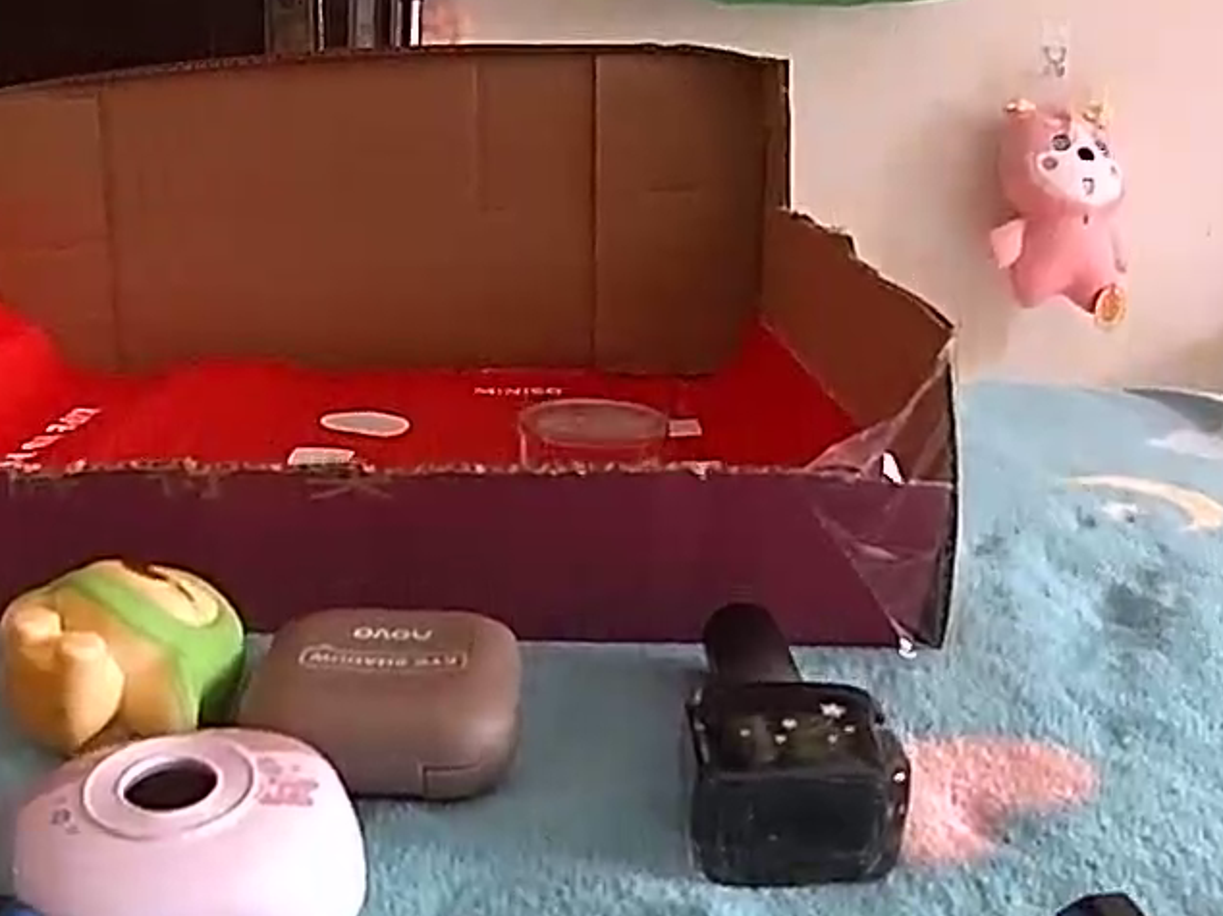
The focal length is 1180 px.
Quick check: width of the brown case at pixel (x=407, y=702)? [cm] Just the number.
4.7
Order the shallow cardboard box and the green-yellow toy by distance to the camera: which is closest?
green-yellow toy
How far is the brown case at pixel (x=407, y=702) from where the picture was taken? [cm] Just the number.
19.7
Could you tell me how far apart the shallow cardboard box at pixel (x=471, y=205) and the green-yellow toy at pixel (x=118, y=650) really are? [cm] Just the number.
32.1
